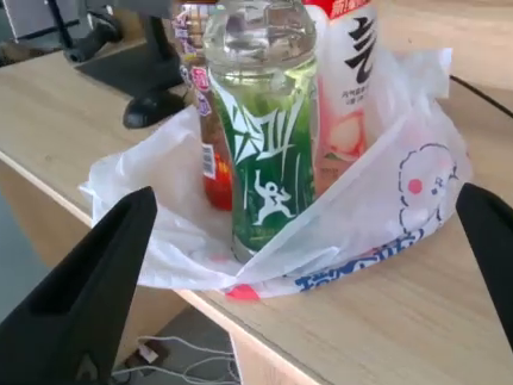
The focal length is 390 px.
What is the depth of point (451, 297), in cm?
28.0
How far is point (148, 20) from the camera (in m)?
0.646
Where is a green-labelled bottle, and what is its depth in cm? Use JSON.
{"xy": [258, 143], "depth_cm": 23.7}
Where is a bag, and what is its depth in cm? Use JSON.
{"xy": [413, 203], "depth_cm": 28.8}
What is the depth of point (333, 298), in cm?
28.8
